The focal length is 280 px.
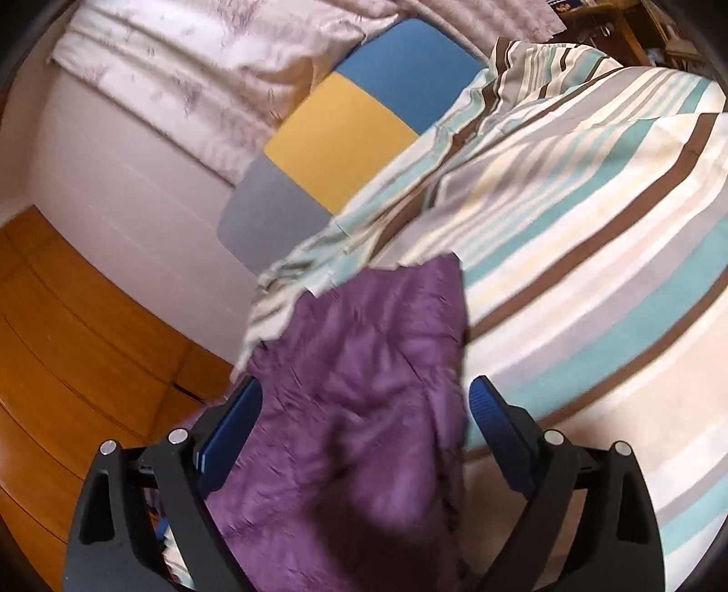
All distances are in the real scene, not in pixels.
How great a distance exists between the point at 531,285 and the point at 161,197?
1.56 m

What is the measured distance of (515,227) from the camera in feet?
0.71

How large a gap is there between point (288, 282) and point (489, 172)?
675 millimetres

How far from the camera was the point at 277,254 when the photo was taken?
0.98 metres

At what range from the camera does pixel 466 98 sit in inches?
25.66

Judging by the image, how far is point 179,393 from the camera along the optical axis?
1.32 m

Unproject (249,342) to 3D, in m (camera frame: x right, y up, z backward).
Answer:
(-0.330, -0.107, -0.759)

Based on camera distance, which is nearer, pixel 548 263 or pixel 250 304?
pixel 548 263

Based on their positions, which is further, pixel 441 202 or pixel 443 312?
pixel 441 202

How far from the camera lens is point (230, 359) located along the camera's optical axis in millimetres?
1776

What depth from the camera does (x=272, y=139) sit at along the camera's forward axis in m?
0.85

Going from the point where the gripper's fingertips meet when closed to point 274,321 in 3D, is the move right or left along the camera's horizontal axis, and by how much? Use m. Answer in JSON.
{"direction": "left", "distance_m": 0.218}

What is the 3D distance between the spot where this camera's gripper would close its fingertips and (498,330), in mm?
108

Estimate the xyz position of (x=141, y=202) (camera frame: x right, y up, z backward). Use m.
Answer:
(-1.182, 0.546, -1.065)

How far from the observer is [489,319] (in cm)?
19.2

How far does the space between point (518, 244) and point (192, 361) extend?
1.86 m

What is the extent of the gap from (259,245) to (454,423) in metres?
0.98

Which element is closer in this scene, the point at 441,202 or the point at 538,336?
the point at 538,336

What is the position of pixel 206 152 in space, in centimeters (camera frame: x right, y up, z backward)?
(-66.5, 64.5, -92.4)

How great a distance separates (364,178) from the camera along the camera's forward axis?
841 mm

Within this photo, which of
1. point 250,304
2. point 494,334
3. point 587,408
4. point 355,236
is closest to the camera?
point 587,408

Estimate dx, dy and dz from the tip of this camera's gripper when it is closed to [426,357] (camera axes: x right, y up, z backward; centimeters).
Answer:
(4.2, 0.1, -6.0)

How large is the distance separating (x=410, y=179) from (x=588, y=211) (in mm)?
674

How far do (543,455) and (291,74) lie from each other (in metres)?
1.14

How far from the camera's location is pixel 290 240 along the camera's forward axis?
953 mm

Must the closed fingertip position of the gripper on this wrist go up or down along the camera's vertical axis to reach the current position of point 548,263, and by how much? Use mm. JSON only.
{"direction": "up", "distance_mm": 67}

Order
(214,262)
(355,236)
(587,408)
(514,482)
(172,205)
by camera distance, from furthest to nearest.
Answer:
(214,262) → (172,205) → (355,236) → (587,408) → (514,482)
